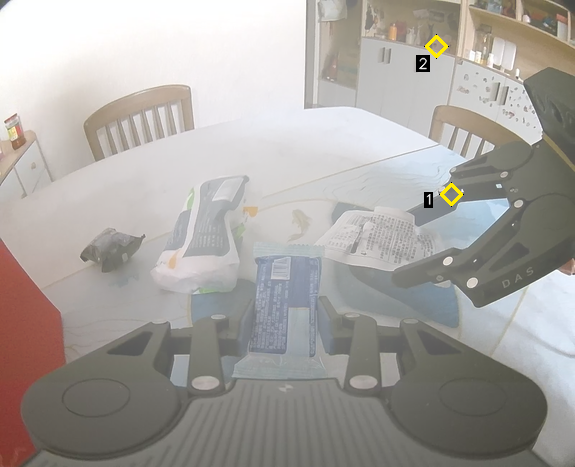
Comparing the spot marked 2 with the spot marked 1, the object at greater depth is the spot marked 2.
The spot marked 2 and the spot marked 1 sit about 2.31 m from each other.
